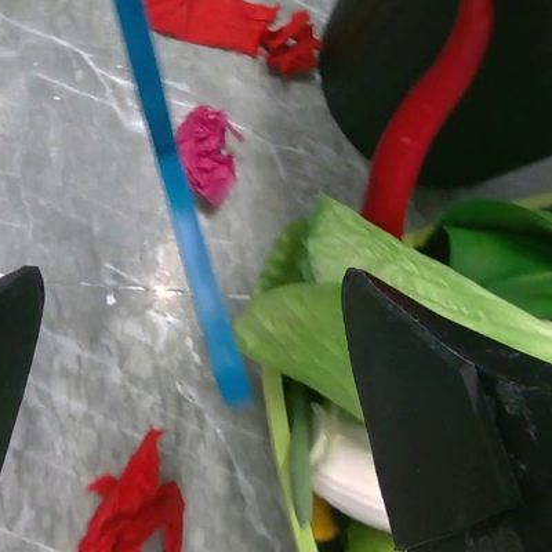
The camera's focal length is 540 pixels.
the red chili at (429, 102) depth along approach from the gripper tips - 116 millimeters.
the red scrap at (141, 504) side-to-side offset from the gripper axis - Left 32 millimeters.
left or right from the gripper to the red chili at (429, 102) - Right.
